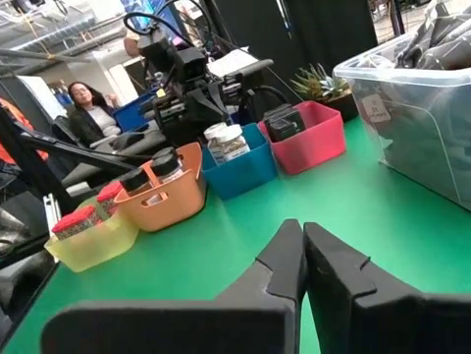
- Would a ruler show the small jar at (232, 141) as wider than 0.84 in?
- yes
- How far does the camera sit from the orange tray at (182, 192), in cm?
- 54.3 cm
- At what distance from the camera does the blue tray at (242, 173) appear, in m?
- 0.555 m
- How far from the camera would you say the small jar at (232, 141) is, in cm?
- 54.1 cm
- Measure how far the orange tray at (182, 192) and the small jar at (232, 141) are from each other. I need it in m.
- 0.122 m
